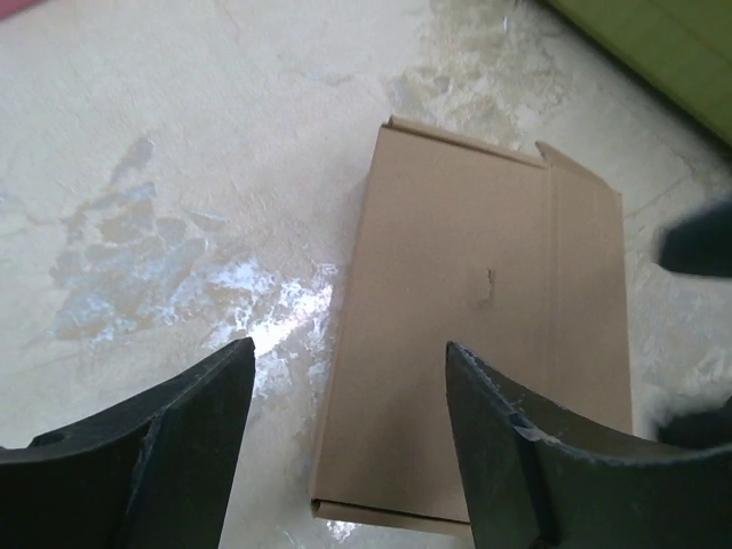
Input: Tell me if the point at (705, 187) is nearer to the camera than 50 cm.
Output: Yes.
Input: How far is the point at (301, 24) from me, looking through this camera (centimetres)? Round it. Reply in plain English.
Output: It's roughly 29 cm from the lens.
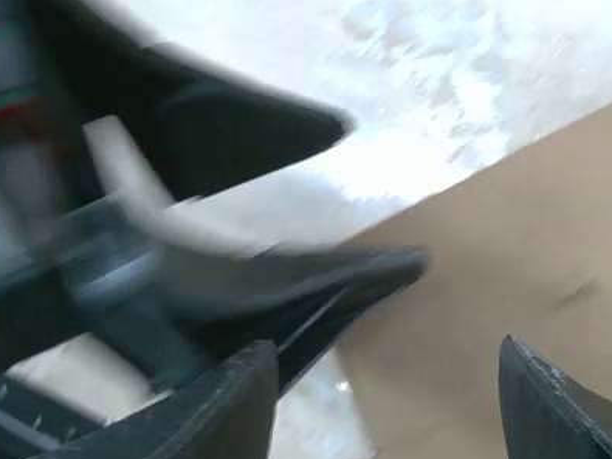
Input: Tell me if the point at (572, 36) is nearer to the camera than 20 cm.
Output: No.
Input: How far is the point at (56, 160) from me, looking through this camera (centimetres)? Round it. Reply in plain English.
Output: It's roughly 15 cm from the lens.
